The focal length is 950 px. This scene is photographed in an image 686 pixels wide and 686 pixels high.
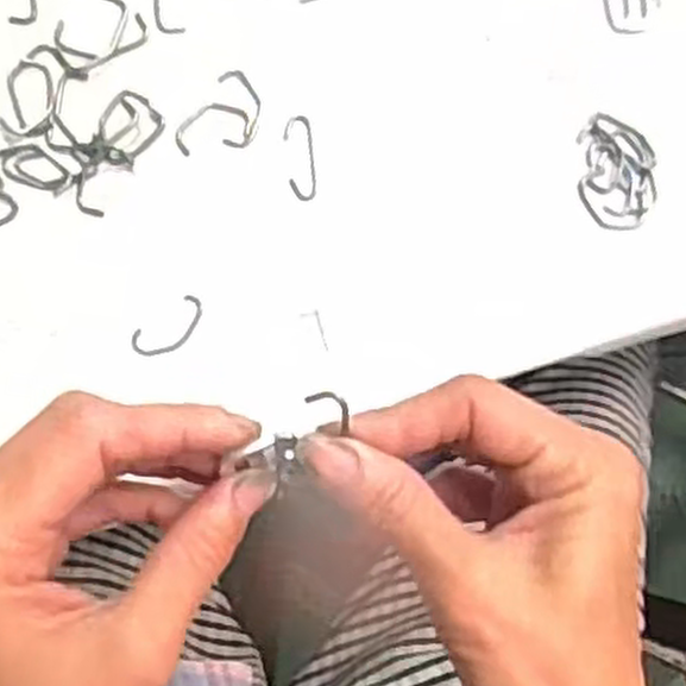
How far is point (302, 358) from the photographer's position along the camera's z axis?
39.1 centimetres

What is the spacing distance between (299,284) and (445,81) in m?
0.109

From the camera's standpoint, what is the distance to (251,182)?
0.396 m

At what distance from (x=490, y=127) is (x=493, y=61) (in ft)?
0.097

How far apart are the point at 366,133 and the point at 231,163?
0.192 feet

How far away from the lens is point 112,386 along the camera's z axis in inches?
15.17

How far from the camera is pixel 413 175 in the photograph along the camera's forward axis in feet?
1.314

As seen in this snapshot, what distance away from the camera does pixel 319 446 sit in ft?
0.835

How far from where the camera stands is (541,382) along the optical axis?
599 millimetres

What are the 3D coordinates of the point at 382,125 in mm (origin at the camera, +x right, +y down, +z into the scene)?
(17, -93, 401)

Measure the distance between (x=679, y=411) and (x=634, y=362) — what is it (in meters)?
0.645

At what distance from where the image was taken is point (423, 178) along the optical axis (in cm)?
40.1

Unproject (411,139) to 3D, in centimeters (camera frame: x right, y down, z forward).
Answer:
(2.9, -8.7, 40.3)

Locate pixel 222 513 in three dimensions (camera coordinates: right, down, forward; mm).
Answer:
(-32, 45, 257)

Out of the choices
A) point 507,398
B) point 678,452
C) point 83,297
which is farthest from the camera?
point 678,452

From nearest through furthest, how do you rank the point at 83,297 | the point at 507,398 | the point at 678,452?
the point at 507,398
the point at 83,297
the point at 678,452

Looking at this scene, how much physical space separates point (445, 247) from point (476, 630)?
0.637 feet

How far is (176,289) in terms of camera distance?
0.390 metres

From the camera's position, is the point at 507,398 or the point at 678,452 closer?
the point at 507,398

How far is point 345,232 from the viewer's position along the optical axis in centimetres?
39.7

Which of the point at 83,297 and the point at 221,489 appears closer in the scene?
the point at 221,489

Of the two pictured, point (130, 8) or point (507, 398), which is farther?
point (130, 8)

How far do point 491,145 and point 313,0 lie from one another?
0.324 ft
